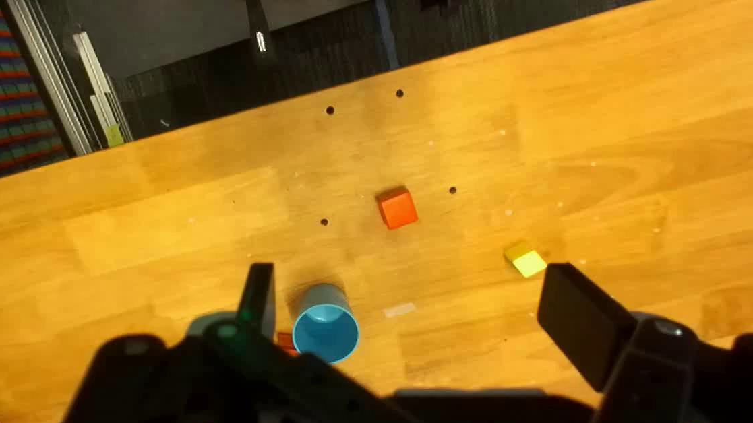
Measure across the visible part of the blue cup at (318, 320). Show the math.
True size ≈ 8.1 cm
Endpoints: (296, 317), (359, 328)
Size in pixels = √((359 − 296)² + (328 − 317)²) = 64 px
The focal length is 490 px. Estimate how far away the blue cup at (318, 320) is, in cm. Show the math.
Depth = focal length × true size ÷ size in pixels = 490 × 8.1 ÷ 64 = 62.0 cm
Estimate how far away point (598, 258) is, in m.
0.62
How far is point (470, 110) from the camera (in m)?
0.56
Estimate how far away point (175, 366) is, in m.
0.11
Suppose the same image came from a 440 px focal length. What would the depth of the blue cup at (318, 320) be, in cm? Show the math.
Depth = focal length × true size ÷ size in pixels = 440 × 8.1 ÷ 64 = 55.7 cm
